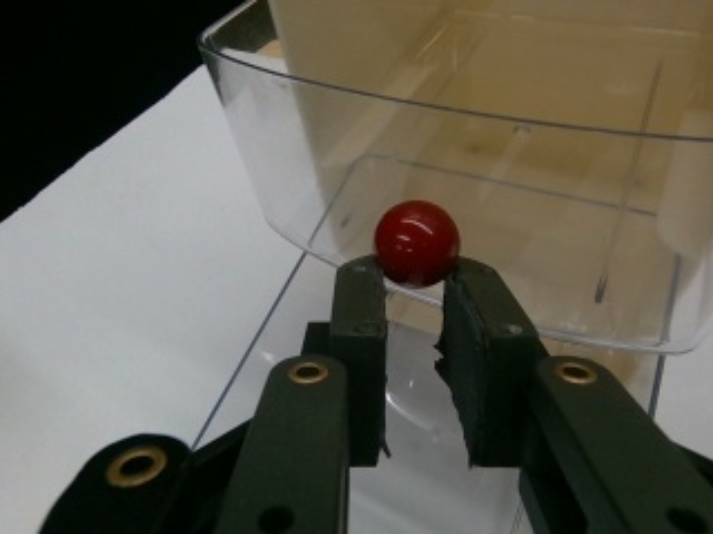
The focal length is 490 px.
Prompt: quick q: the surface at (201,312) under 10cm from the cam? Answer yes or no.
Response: no

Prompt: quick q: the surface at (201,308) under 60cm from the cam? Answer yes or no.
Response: yes

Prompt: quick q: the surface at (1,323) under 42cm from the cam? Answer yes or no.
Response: yes

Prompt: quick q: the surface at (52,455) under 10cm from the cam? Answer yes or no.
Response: no

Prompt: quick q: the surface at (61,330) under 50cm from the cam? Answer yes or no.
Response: yes

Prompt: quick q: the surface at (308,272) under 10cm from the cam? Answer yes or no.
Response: no

